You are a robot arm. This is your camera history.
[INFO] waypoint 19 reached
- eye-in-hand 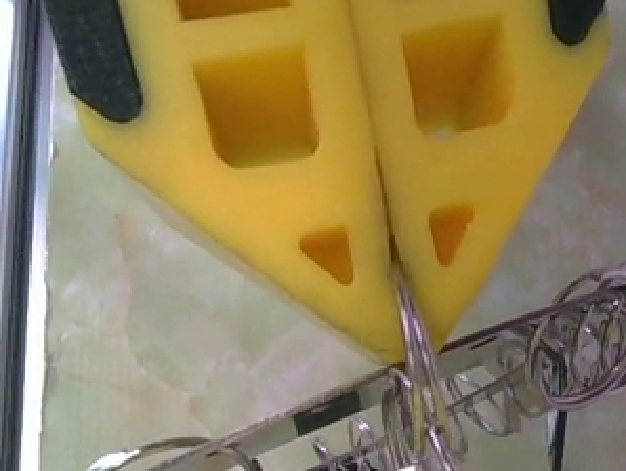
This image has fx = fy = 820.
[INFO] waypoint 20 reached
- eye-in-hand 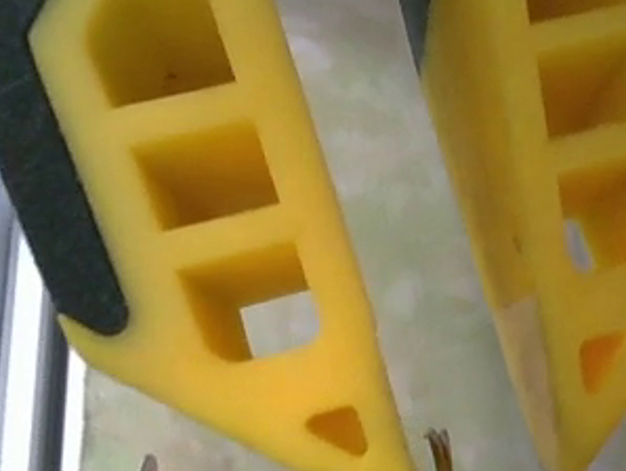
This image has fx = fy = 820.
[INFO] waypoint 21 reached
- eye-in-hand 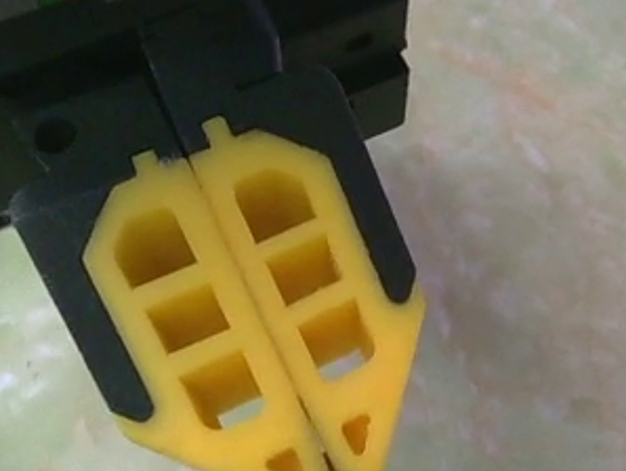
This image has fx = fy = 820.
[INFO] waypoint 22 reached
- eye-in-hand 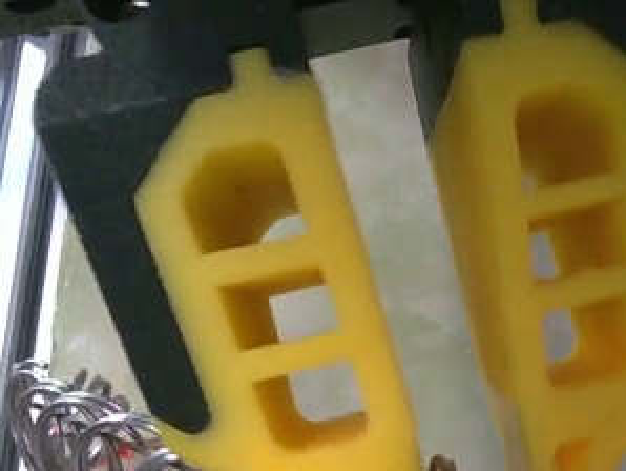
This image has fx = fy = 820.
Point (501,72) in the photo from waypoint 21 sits forty-seven centimetres from the camera.
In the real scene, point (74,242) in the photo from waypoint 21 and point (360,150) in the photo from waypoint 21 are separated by four centimetres, point to point.
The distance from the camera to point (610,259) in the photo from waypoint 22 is nine centimetres.
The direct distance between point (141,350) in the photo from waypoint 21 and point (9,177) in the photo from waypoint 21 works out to five centimetres.
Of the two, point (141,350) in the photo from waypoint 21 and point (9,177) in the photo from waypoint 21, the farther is point (9,177) in the photo from waypoint 21.
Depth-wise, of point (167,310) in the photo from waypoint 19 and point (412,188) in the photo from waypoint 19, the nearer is point (412,188) in the photo from waypoint 19.
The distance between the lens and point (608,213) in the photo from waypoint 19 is thirty-one centimetres.
